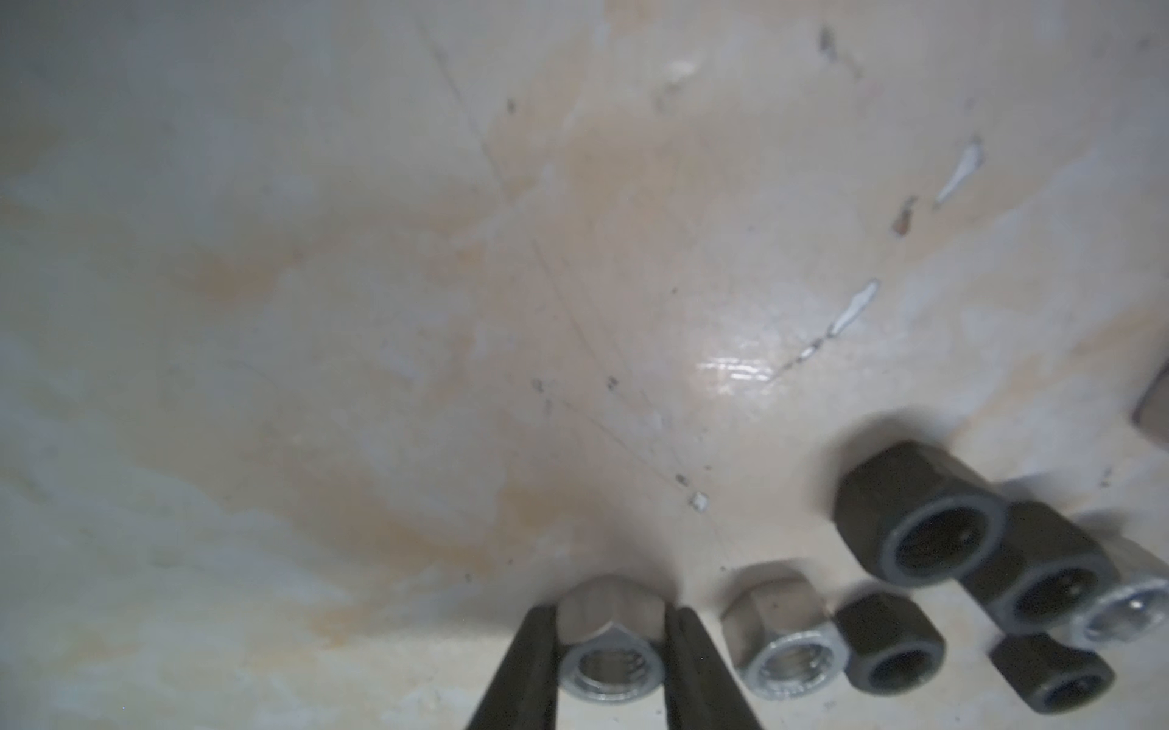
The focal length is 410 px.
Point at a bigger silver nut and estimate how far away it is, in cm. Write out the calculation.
Pixel: (785, 642)
Edges: (752, 588), (810, 691)
Apparent size = √((810 - 752)² + (691 - 588)²) = 118 px
Real size ≈ 2.7 cm
Distance = focal length × real size / apparent size = 410 × 2.7 / 118 = 9.4 cm
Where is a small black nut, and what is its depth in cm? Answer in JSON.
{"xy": [1053, 675], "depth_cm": 10.3}
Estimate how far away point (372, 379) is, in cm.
6.6
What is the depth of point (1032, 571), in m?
0.08
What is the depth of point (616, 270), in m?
0.06
